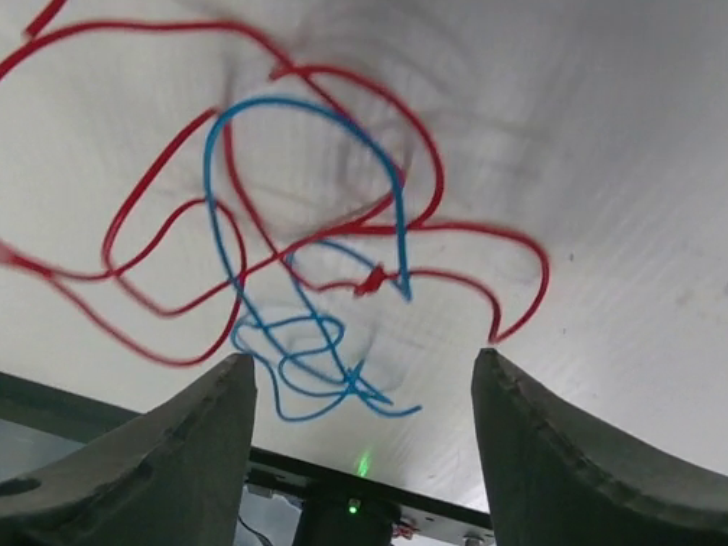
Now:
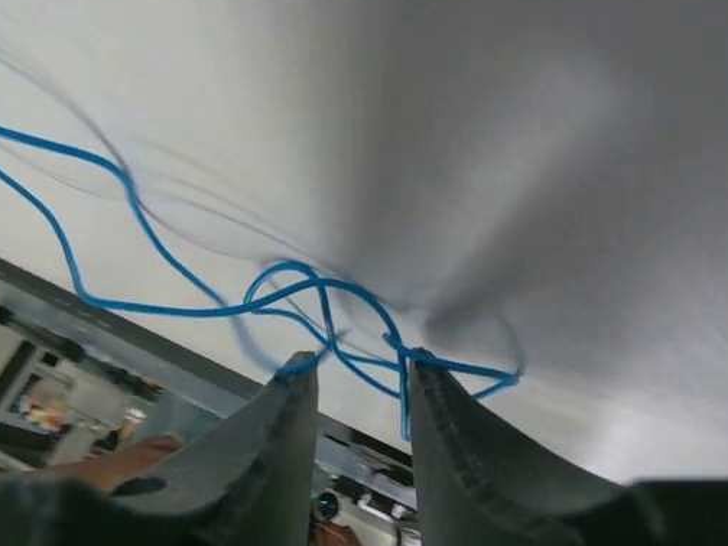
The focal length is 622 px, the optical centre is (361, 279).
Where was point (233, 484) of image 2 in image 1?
on the gripper
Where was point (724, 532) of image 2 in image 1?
on the gripper
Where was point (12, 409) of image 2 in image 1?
out of view
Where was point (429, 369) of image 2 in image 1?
on the gripper
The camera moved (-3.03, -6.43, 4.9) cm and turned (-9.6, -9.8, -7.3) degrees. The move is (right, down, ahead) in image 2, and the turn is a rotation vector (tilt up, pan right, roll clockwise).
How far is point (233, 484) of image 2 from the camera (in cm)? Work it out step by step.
Match in image 1: it moves with the camera, so can't triangulate
Depth by eye ≈ 7.1 cm
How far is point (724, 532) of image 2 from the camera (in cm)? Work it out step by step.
Match in image 1: it moves with the camera, so can't triangulate
Depth by eye ≈ 3.0 cm
